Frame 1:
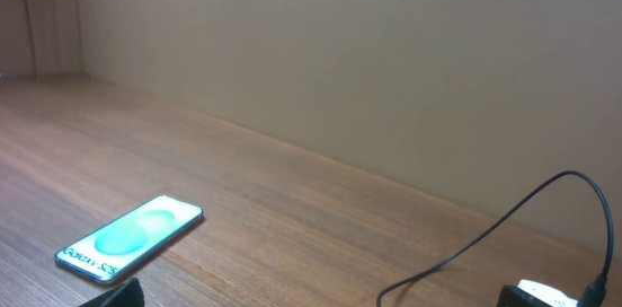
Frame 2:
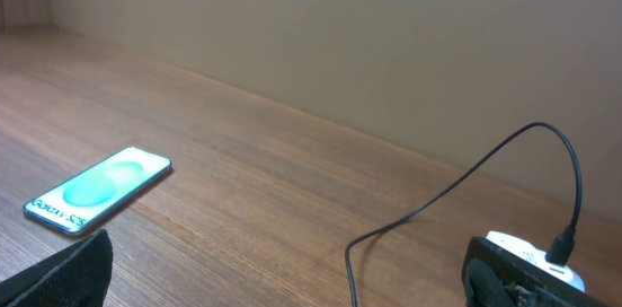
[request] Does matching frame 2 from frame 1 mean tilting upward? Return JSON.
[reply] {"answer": "no"}
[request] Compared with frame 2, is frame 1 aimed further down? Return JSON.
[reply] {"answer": "no"}
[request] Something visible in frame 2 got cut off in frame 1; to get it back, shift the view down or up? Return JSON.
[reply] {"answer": "down"}
